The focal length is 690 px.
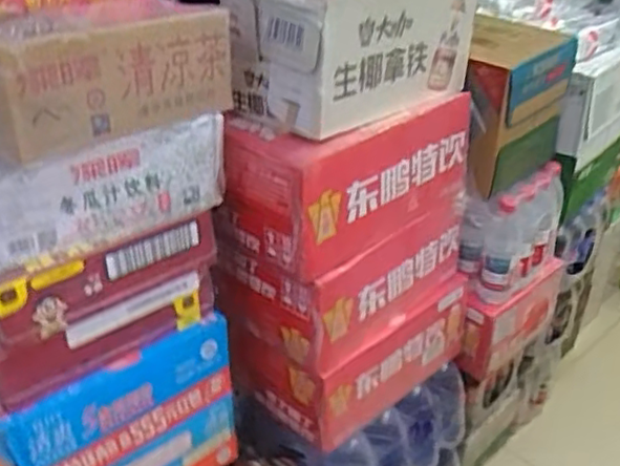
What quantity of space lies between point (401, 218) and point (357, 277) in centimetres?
12.4

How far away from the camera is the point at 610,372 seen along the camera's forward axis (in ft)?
6.86

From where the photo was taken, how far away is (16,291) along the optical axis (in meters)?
0.81

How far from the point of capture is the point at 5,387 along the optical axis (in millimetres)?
839

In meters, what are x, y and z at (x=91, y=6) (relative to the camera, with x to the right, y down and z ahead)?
(-0.316, -0.327, 1.001)

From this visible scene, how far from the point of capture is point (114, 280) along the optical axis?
91.2 cm

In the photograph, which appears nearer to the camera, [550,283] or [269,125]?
[269,125]

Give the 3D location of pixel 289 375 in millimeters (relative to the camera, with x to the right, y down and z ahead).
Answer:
(-36, 246, 1189)

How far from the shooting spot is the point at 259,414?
142.8cm

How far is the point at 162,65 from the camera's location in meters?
0.86

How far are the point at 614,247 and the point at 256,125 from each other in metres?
1.54

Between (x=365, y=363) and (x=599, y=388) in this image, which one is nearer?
(x=365, y=363)

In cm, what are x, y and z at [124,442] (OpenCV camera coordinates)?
(-27.2, 30.6, 99.4)

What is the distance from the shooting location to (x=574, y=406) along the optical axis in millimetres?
1985

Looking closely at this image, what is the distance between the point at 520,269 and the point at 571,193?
212 mm

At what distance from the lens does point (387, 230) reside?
3.698ft

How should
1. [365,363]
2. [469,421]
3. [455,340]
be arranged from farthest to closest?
1. [469,421]
2. [455,340]
3. [365,363]

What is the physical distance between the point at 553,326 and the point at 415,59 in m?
0.93

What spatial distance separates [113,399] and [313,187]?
40.8 cm

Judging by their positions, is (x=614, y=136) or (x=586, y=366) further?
(x=586, y=366)

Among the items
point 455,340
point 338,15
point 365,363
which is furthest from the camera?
point 455,340

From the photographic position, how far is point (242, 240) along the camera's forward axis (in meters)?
1.10

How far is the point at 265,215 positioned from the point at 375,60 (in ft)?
0.91
